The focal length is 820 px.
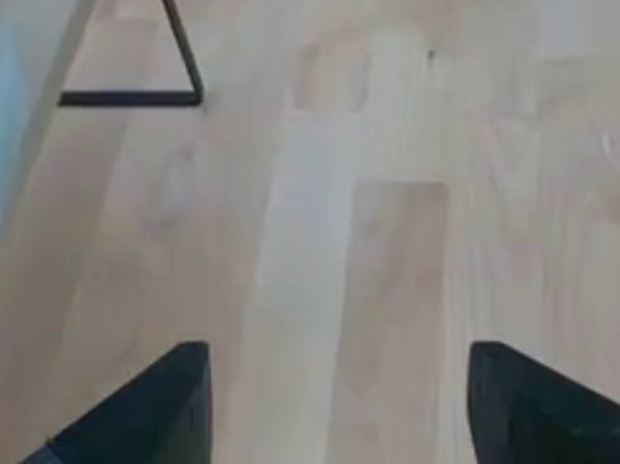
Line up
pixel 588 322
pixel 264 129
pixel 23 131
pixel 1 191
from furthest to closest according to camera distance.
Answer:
pixel 264 129, pixel 588 322, pixel 23 131, pixel 1 191

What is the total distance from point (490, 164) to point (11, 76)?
255mm

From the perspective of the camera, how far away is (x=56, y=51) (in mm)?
300

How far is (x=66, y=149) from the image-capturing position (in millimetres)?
472

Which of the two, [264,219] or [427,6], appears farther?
[427,6]

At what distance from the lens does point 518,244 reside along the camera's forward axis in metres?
0.399

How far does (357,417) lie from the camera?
0.361 m

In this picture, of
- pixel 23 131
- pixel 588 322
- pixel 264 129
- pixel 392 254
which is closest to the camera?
pixel 23 131

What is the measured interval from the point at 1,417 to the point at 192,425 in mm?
330

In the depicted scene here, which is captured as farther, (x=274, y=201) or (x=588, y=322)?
(x=274, y=201)

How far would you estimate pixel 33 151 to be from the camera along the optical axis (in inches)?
11.00

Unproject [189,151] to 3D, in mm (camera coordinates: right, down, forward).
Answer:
(-69, -45, 459)

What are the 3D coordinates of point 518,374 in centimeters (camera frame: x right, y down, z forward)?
(2.4, 1.7, 9.5)

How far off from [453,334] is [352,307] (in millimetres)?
49

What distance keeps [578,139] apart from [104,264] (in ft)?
0.840

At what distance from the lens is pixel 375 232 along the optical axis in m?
0.413

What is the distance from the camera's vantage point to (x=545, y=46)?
467 mm

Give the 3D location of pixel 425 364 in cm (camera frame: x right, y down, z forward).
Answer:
(5.2, 6.0, 37.1)

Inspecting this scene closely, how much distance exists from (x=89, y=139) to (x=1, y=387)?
15.7 cm

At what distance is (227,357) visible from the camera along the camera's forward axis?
0.384 meters

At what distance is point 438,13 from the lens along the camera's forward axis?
1.614 ft

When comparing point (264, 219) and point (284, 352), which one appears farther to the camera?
point (264, 219)

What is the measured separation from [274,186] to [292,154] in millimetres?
23
